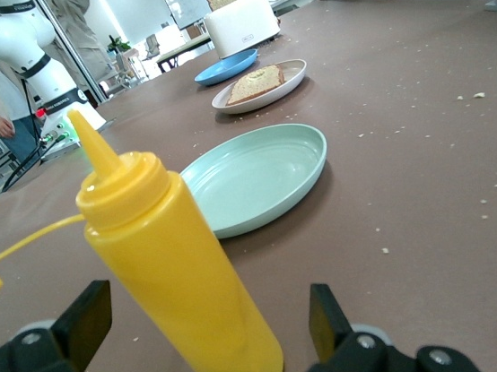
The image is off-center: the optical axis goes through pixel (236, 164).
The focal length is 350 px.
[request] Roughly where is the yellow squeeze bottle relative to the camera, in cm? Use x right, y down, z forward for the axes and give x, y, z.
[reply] [-3.4, 2.4, 13.1]
